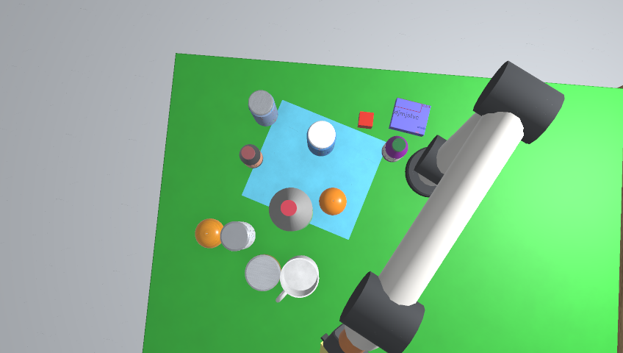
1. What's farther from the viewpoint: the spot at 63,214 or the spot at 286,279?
spot at 63,214
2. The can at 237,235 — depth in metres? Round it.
1.2
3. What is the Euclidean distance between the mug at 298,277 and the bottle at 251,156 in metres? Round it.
0.3
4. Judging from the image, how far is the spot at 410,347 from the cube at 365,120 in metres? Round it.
0.6
